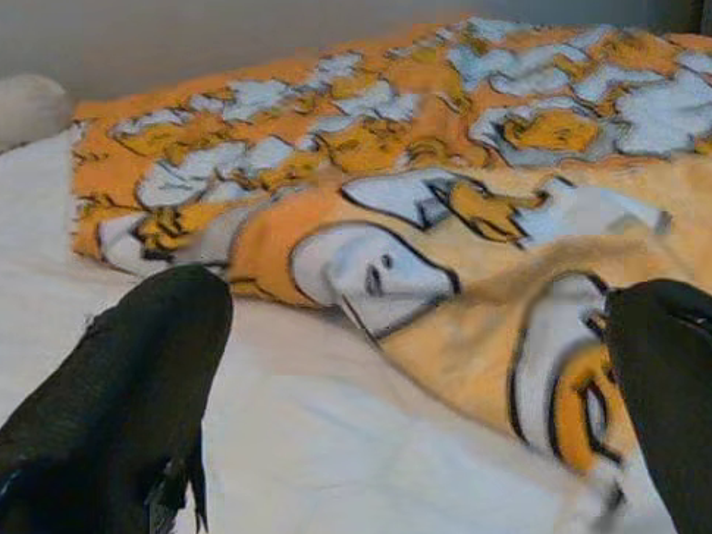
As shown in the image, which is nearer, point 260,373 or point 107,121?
point 260,373

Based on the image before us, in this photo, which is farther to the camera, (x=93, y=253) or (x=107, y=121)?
(x=107, y=121)

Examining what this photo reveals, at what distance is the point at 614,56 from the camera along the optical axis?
2.787 ft

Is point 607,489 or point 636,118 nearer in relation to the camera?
point 607,489

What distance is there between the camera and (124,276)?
0.570 metres

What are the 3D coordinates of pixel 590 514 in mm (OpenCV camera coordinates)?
(106, 112, 270)

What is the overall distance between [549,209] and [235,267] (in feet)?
0.800

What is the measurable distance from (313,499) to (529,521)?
0.369 ft

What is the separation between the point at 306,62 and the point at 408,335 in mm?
935

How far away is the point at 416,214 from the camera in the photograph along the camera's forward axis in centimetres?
41.4

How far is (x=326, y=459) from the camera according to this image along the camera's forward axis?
0.345 metres

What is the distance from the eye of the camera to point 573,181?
48.7 cm

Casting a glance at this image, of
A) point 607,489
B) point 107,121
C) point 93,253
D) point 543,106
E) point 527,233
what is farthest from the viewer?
point 107,121

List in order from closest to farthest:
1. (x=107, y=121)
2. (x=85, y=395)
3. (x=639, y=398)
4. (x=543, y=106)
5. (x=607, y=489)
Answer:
(x=85, y=395), (x=639, y=398), (x=607, y=489), (x=543, y=106), (x=107, y=121)

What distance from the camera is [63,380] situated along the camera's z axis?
0.221ft

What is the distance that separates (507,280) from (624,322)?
0.897ft

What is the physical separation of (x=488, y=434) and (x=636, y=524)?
93 millimetres

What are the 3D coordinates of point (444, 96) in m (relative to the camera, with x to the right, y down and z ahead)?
(0.116, -0.224, 0.781)

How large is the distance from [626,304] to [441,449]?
260 millimetres

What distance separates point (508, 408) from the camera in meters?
0.322

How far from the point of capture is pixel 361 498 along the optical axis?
1.051ft

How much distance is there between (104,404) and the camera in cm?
6.4

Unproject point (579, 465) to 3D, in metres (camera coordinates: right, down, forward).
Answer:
(0.110, 0.098, 0.293)
